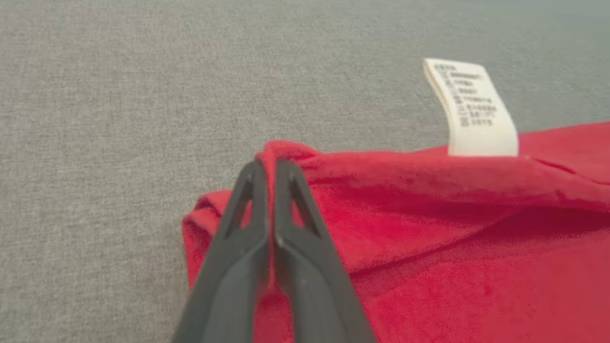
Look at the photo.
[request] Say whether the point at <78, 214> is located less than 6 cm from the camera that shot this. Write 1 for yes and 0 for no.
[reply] 0
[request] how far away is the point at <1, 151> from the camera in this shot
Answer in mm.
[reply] Close to 157 mm.
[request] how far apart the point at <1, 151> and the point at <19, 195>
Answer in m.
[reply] Just about 0.025 m.
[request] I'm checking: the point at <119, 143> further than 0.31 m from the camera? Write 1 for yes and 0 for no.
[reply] 0
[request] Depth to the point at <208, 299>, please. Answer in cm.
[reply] About 6.6 cm.
